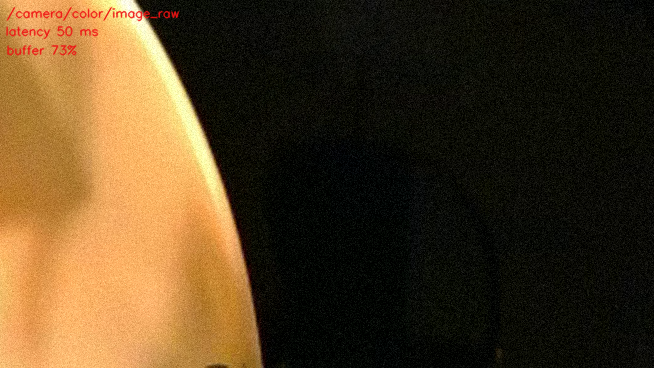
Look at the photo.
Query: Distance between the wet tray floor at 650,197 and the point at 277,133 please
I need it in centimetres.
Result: 5.7
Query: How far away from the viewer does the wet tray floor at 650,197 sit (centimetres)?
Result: 12.7
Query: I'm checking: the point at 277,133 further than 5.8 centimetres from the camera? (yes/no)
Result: Yes.
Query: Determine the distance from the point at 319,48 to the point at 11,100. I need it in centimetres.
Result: 4.8
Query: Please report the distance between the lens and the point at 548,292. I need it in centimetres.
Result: 12.6
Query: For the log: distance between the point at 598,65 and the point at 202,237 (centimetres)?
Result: 6.6
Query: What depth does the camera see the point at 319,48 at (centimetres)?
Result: 12.7
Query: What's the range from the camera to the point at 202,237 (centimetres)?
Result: 11.3
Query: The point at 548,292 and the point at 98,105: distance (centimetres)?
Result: 7.3
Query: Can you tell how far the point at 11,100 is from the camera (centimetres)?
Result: 11.9
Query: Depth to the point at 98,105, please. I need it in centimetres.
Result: 11.6
